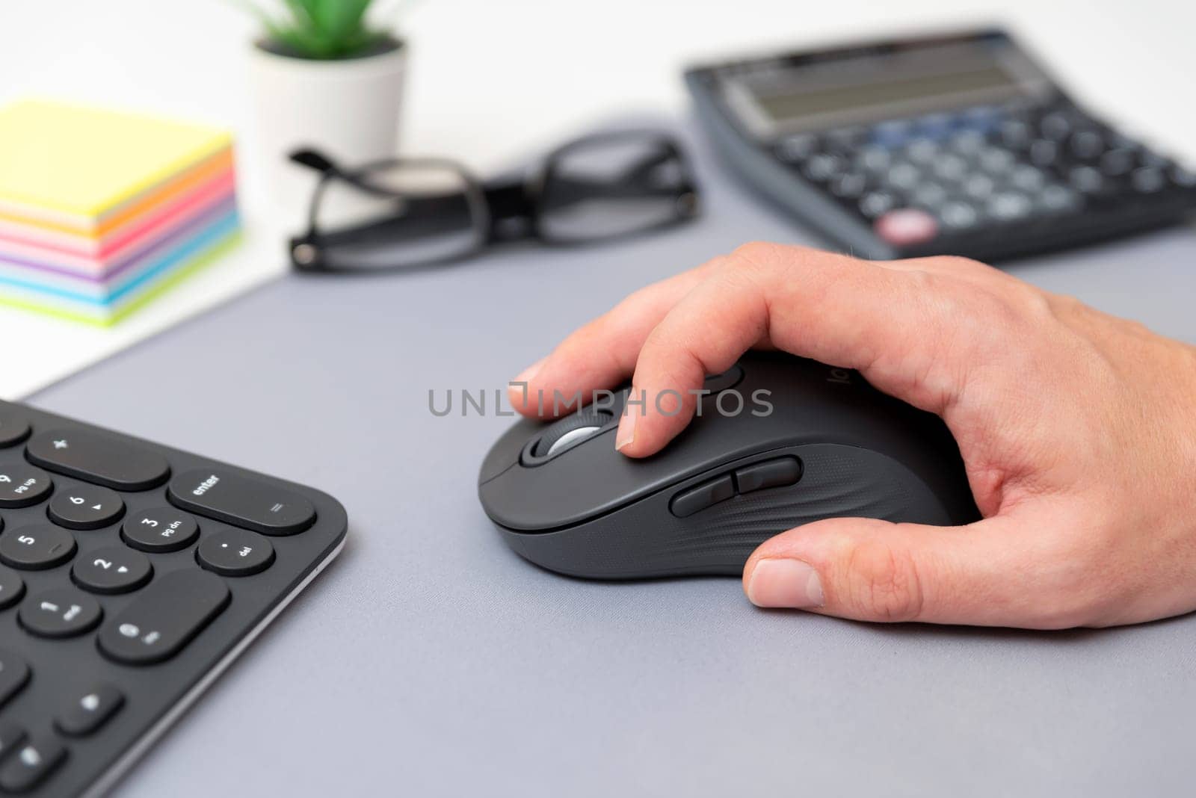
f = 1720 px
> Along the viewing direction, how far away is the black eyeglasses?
About 529mm
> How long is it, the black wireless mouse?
About 102mm
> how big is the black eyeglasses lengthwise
About 127mm
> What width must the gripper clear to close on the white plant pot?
About 56mm
